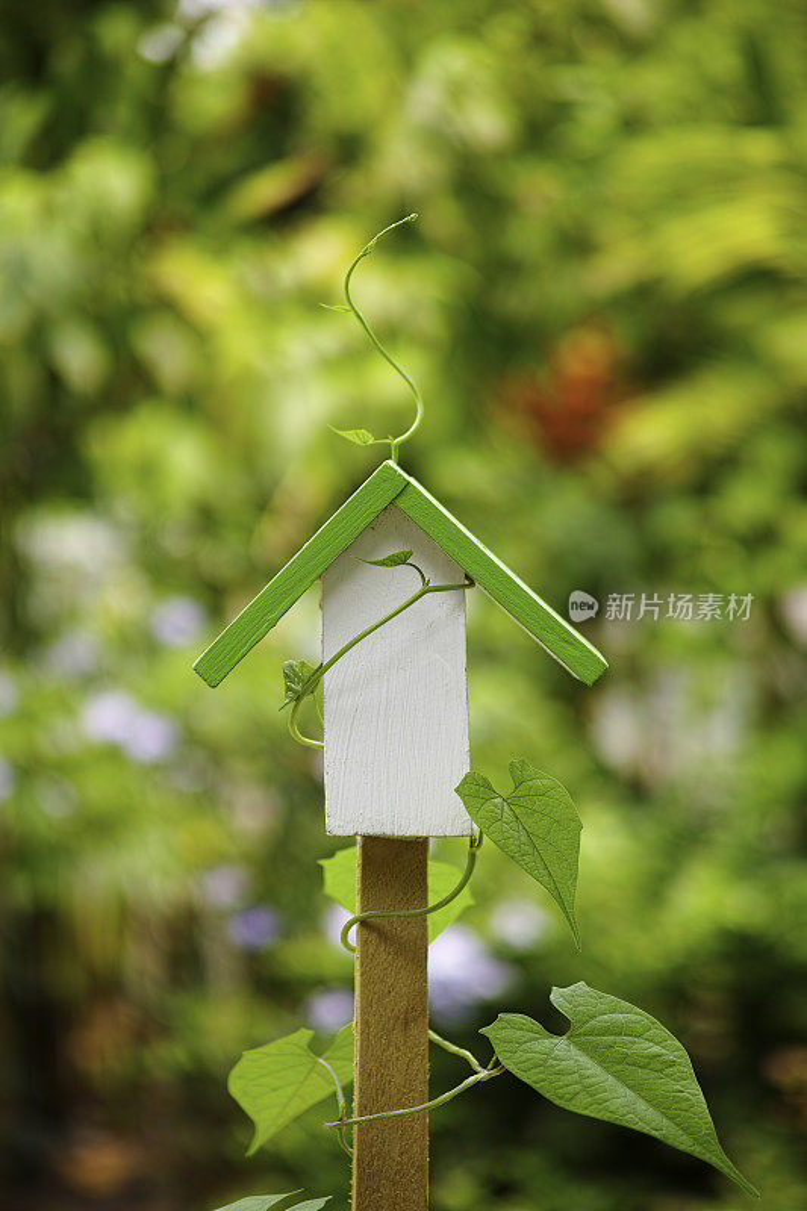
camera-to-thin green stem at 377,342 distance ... 575 mm
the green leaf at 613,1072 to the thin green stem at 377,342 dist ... 254 mm
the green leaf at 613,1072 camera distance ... 508 mm
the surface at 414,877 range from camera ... 543 mm
